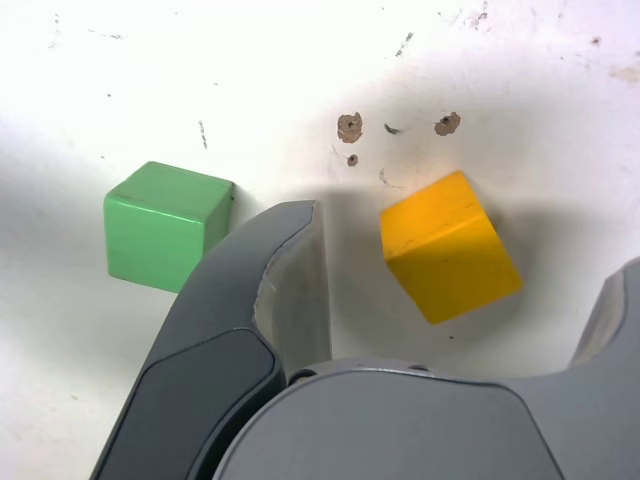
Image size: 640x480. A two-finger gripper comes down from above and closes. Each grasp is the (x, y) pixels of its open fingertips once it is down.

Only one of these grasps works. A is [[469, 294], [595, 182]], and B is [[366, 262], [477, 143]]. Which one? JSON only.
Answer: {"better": "B", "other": "slips"}

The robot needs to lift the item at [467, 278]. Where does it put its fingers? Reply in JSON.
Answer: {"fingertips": [[379, 265], [510, 201]]}

